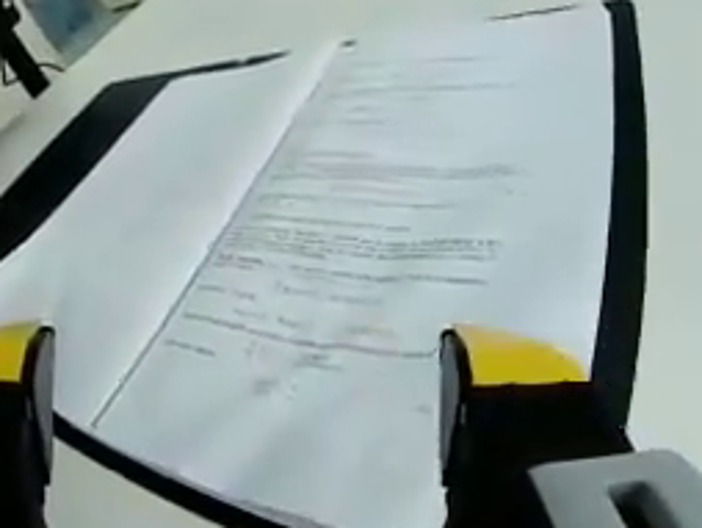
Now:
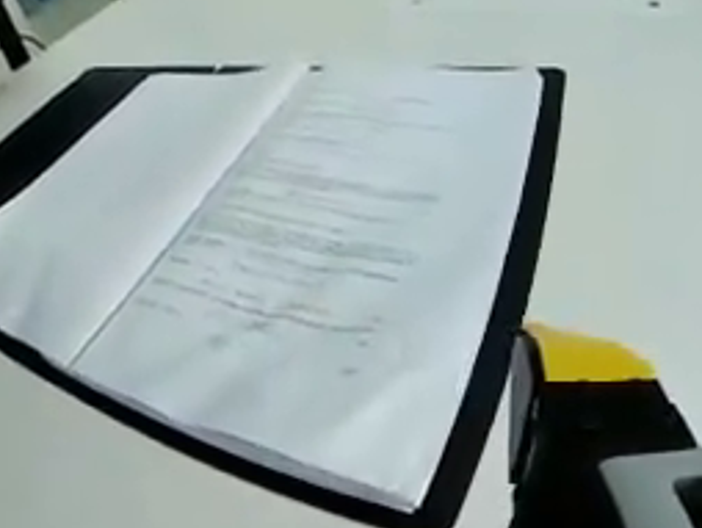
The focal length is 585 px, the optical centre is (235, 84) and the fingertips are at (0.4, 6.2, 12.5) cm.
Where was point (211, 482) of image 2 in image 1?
out of view
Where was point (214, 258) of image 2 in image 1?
[251, 281]
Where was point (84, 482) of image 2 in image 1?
out of view
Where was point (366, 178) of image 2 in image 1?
[422, 158]
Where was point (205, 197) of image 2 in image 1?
[237, 208]
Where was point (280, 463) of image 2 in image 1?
out of view
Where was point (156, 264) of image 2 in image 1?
[184, 295]
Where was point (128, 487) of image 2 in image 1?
out of view
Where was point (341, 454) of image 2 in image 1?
[421, 520]
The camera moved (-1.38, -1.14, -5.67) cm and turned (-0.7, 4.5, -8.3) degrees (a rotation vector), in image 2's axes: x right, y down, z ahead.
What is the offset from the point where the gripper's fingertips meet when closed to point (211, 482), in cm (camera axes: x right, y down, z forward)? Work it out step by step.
Same point in image 1: out of view, so can't triangulate
Depth by eye ≈ 20.4 cm
Right of the camera ≈ -1.0 cm
Down from the camera ≈ 16.7 cm
Offset = (right, down, depth) − fingertips = (-1.0, 16.7, 20.4) − (0.4, 6.2, 12.5) = (-1.4, 10.5, 7.9) cm
Is that point where the fingertips would close? no
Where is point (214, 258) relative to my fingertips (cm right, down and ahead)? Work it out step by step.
Same point in image 1: (251, 281)
Lens distortion: small
With the camera's turn undone = (251, 281) rotated by (0.7, -4.5, 8.3) degrees = (177, 271)
Parallax in x = 177 − 214 = -37 px
Pixels from centre = 177 − 235 = -58 px
Depth = (focal length × move right − pixels from centre × move ahead) ÷ parallax = (585 × (-1.38) − (-58) × (-5.67)) ÷ (-37) = (-807.3 − 328.86) ÷ (-37) = -1136.16 ÷ (-37) = 30.7 cm
Right of the camera ≈ -1.2 cm
Down from the camera ≈ 9.4 cm
Offset = (right, down, depth) − fingertips = (-1.2, 9.4, 30.7) − (0.4, 6.2, 12.5) = (-1.6, 3.2, 18.2) cm
Is that point where the fingertips would close? no
